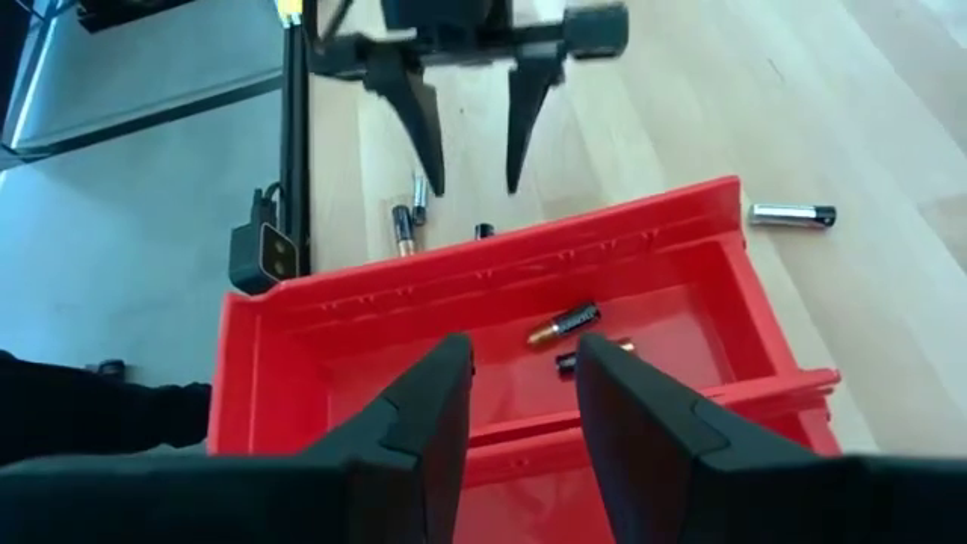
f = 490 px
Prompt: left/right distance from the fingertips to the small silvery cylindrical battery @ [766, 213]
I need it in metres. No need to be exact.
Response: right by 0.18 metres

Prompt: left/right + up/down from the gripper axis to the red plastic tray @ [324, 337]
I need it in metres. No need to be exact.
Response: left by 0.11 metres and down by 0.10 metres

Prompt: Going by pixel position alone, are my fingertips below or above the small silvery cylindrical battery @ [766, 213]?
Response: below

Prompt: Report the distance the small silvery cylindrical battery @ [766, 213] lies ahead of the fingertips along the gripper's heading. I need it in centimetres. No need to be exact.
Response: 22 centimetres

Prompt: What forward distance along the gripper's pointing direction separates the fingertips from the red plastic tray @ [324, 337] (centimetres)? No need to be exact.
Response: 18 centimetres

